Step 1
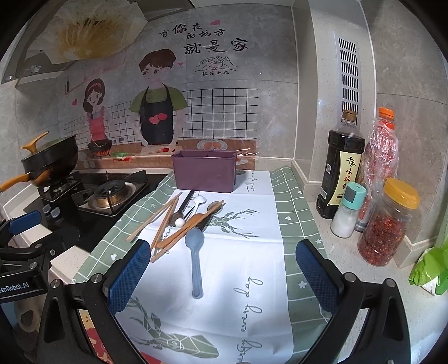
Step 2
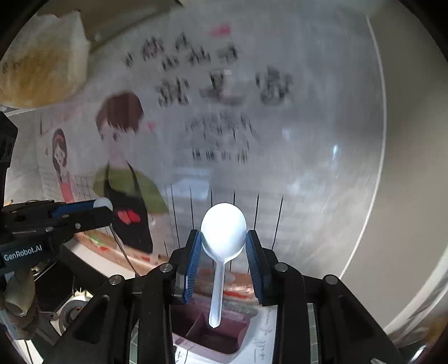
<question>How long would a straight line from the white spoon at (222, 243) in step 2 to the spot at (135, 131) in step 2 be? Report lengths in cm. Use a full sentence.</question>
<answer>The segment joining the white spoon at (222, 243) in step 2 and the spot at (135, 131) in step 2 has a length of 29.2 cm.</answer>
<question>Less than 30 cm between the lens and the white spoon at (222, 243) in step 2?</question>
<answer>Yes</answer>
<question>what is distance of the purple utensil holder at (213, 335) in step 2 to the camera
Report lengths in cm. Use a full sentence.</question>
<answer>The purple utensil holder at (213, 335) in step 2 has a depth from the camera of 27.1 cm.</answer>
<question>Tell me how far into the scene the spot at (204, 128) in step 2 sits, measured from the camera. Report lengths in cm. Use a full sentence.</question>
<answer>Looking through the camera, the spot at (204, 128) in step 2 is about 26.4 cm away.</answer>
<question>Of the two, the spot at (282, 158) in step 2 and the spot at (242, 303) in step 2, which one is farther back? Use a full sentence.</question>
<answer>Measured from the camera, the farther of the spot at (282, 158) in step 2 and the spot at (242, 303) in step 2 is the spot at (242, 303) in step 2.</answer>
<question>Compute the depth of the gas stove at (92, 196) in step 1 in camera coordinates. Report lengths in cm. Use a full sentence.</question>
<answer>The distance between the camera and the gas stove at (92, 196) in step 1 comes out to 47.2 cm.</answer>
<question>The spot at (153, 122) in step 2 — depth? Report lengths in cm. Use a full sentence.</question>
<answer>The z-distance from the camera to the spot at (153, 122) in step 2 is 28.2 cm.</answer>
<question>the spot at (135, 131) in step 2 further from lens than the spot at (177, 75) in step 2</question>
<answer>Yes</answer>
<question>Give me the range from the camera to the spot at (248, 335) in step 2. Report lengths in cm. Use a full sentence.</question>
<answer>From where the picture was taken, the spot at (248, 335) in step 2 is about 28.8 cm away.</answer>
